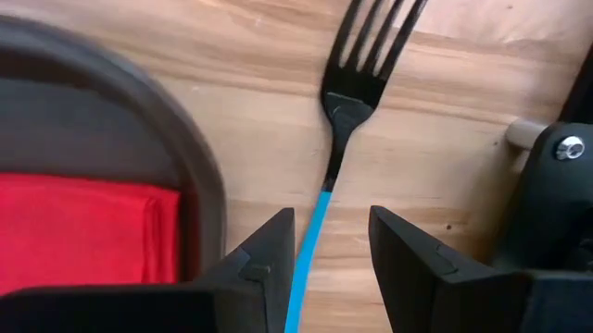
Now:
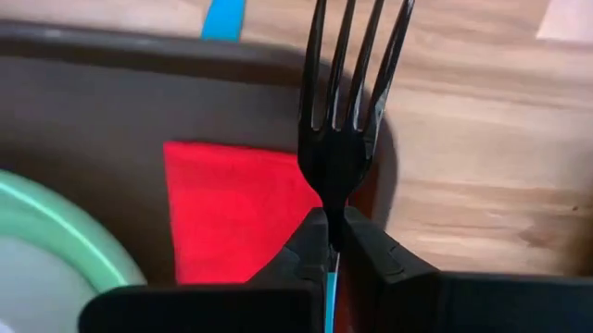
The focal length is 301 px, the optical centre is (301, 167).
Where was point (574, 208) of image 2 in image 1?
[448, 226]
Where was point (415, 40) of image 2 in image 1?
[238, 19]
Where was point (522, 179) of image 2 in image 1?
[390, 198]
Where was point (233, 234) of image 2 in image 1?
hidden
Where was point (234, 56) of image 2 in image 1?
out of view
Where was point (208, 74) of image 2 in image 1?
out of view
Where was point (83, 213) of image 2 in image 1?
out of view
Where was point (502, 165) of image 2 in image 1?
[366, 181]
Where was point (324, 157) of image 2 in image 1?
moved
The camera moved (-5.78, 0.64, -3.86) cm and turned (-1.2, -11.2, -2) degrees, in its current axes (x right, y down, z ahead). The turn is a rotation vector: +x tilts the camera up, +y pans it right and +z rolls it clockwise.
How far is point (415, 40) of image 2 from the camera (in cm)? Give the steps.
Match in image 1: (238, 19)
Lens distortion: small
With the camera's turn undone = (238, 19) rotated by (1.2, 11.2, 2) degrees = (303, 13)
Disparity in x = 303 - 415 = -112 px
Pixels from centre = 303 - 301 = 2 px
Depth = (focal length * move right - pixels from centre * move ahead) / disparity = (301 * (-5.78) - 2 * (-3.86)) / (-112) = (-1739.78 - (-7.72)) / (-112) = -1732.06 / (-112) = 15.5 cm
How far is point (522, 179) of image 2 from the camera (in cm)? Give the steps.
Match in image 1: (390, 198)
Lens distortion: small
With the camera's turn undone = (390, 198) rotated by (1.2, 11.2, 2) degrees = (457, 198)
Disparity in x = 457 - 522 = -65 px
Pixels from centre = 457 - 301 = 156 px
Depth = (focal length * move right - pixels from centre * move ahead) / disparity = (301 * (-5.78) - 156 * (-3.86)) / (-65) = (-1739.78 - (-602.16)) / (-65) = -1137.62 / (-65) = 17.5 cm
